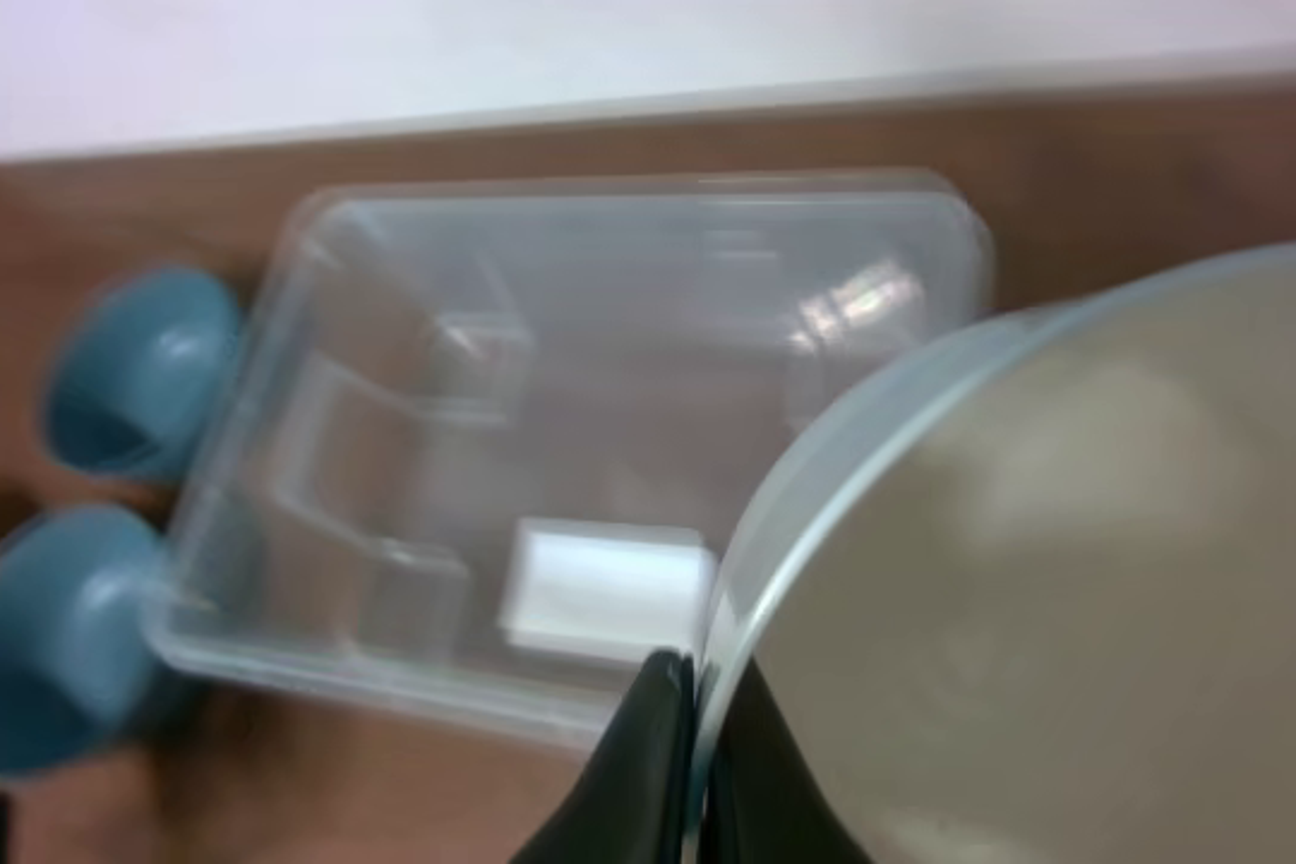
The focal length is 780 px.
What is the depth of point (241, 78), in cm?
64.5
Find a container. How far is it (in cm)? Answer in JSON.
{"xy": [550, 356], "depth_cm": 54.6}
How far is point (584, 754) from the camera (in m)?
0.448
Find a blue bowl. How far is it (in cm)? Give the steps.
Location: (147, 361)
Edges: (94, 475), (191, 269)
Size in the image = sqrt((191 - 94)^2 + (475 - 269)^2) = 228 px
Actual size: about 16.5 cm
Distance from the camera = focal length * actual size / size in the image = 780 * 16.5 / 228 = 56.4 cm
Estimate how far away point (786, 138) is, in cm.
57.3
